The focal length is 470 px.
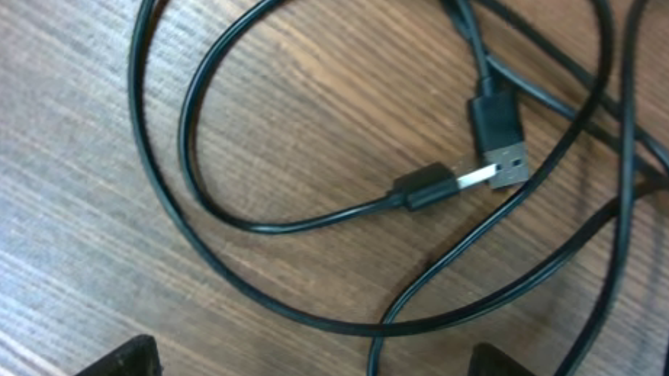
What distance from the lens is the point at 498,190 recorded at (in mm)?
155

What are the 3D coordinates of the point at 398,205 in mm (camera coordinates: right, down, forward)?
(20, 6, 149)

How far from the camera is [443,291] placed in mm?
157

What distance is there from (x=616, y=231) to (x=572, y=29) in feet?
0.217

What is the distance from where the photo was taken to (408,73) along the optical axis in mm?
150

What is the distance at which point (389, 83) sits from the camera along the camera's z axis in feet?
0.492

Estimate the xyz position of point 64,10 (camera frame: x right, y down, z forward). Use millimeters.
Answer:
(-83, -55, 143)

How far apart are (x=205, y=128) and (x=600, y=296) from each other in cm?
14.2

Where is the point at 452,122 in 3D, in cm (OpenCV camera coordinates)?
(3.7, -2.1, 15.2)

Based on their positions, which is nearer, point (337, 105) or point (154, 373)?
point (154, 373)

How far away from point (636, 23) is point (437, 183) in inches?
3.23

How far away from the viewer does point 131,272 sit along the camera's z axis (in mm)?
151

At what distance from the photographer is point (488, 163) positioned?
0.491ft

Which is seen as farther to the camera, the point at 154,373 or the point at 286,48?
the point at 286,48

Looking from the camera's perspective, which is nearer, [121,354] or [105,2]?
[121,354]

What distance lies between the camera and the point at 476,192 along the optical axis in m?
0.154

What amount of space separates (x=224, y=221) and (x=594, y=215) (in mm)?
121

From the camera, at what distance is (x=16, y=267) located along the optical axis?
14.8 cm

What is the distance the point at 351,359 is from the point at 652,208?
4.40 inches

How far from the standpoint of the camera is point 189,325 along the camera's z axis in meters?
0.153

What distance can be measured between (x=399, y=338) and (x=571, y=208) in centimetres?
7.1
